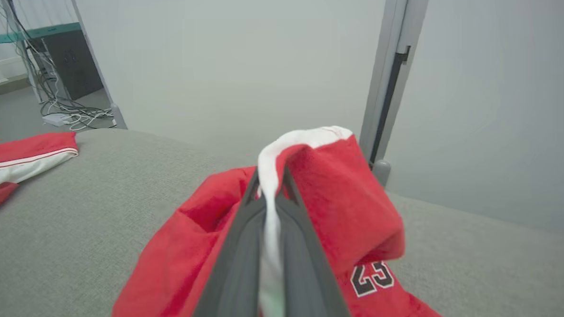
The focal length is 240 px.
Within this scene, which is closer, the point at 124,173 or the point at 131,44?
the point at 124,173

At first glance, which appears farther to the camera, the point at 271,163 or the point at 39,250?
the point at 39,250

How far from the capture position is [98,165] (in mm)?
350

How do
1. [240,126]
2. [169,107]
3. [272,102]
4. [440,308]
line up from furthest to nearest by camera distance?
[169,107] → [240,126] → [272,102] → [440,308]

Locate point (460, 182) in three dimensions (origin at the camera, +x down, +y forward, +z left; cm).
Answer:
(5.3, 51.1, -39.0)

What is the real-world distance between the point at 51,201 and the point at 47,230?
5.8cm

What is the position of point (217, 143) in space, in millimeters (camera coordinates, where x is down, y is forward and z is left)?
(-51, 767, 213)

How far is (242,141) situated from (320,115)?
0.873 ft

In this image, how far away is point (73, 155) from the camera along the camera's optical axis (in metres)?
0.37

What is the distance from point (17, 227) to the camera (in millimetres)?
243

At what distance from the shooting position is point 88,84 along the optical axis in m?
1.64

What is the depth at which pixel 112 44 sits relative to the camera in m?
0.74

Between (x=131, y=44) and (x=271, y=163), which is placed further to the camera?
(x=131, y=44)

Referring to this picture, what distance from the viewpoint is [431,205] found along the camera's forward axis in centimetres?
30.4

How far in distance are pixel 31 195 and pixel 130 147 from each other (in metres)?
0.15

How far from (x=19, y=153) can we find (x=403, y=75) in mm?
678

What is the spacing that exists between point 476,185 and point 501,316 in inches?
16.30

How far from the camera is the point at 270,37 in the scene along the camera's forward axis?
51.3 cm

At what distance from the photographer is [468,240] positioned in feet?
0.79

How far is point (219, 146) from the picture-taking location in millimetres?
768

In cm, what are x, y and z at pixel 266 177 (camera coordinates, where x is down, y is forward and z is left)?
(0.8, 9.3, 0.6)

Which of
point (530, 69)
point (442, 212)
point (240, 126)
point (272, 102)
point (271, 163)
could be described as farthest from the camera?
point (240, 126)

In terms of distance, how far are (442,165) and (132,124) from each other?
1067 mm
